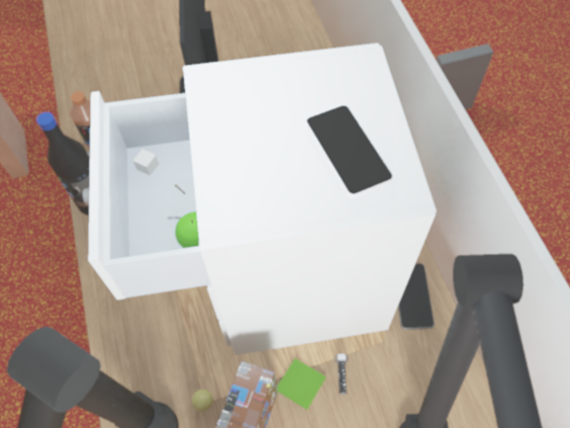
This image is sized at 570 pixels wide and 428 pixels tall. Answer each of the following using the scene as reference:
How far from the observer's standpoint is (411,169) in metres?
0.810

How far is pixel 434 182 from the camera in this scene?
4.505 feet

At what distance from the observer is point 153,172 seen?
1.000 m

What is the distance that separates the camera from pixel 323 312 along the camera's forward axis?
1.033 m

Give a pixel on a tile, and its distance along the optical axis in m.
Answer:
(300, 383), 1.131 m

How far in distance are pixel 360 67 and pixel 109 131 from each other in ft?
1.328

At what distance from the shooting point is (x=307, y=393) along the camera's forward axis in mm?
1122

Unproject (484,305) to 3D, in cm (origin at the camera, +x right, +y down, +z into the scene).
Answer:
(22.2, 10.1, 63.6)

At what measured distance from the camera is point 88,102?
1.330m

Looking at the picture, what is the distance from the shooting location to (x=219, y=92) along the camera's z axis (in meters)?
0.887

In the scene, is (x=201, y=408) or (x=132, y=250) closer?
(x=132, y=250)

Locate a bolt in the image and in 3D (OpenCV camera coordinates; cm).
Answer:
(342, 372), at (11.1, 30.9, 112.7)

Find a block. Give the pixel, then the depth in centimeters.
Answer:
(146, 162), 97.7 centimeters

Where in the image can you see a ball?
(202, 400)

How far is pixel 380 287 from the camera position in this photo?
38.36 inches

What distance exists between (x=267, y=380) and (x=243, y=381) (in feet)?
0.134

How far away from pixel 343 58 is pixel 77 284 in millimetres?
1582

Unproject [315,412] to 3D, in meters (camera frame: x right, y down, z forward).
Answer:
(0.059, 0.380, 1.112)

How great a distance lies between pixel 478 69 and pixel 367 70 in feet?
5.180

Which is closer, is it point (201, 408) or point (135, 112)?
point (135, 112)
